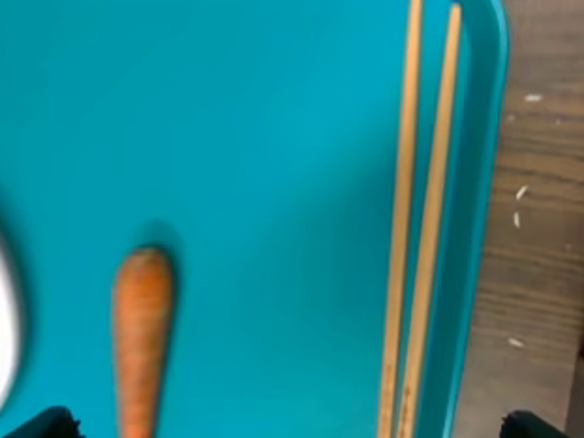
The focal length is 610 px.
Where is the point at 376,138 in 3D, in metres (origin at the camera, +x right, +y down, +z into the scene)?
(0.037, -0.035, 0.267)

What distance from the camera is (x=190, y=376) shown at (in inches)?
12.35

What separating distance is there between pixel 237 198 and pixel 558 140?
0.466ft

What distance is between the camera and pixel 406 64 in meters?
0.258

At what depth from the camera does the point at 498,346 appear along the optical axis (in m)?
0.273

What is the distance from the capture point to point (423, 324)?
27.7 centimetres

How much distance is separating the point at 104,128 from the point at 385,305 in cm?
16.1

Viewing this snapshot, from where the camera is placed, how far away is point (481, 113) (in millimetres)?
246

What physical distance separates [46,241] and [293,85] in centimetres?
15.7

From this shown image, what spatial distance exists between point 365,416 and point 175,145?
0.159 meters

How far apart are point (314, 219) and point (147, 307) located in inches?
3.48

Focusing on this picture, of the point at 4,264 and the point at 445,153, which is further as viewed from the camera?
the point at 4,264

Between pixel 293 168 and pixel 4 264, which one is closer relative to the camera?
pixel 293 168

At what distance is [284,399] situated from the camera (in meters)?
0.303

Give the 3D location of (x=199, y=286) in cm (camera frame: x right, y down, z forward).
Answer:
(-4.6, 3.3, 30.2)

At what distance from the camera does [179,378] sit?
1.035 ft

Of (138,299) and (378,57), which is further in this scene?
(138,299)

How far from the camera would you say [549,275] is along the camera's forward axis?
26.1 cm

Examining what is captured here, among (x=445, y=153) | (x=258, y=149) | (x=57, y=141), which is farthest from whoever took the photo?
(x=57, y=141)

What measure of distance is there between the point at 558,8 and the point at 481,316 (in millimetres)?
132

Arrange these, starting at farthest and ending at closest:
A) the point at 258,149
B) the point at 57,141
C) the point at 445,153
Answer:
the point at 57,141 > the point at 258,149 > the point at 445,153

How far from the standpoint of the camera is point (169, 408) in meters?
0.321

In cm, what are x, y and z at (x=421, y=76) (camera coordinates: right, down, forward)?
(5.4, -6.0, 25.7)
